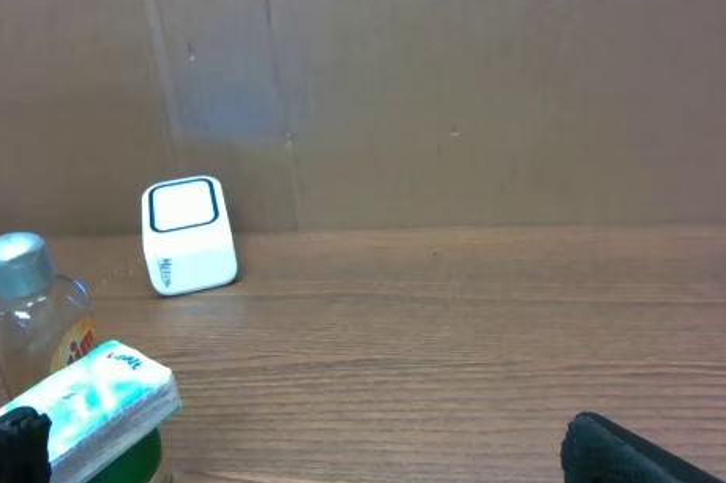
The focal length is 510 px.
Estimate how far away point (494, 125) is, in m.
0.562
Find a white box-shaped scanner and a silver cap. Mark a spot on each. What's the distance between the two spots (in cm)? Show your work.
White box-shaped scanner: at (188, 248), depth ≈ 51.8 cm
Silver cap: at (16, 261), depth ≈ 25.5 cm
Difference across the image ≈ 2.1 cm
Depth difference = 51.8 − 25.5 = 26.3 cm
Straight-line distance = √(difference across the image² + depth difference²) = √(2.1² + 26.3²) = 26.4 cm
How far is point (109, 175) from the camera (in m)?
0.689
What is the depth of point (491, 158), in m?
0.578
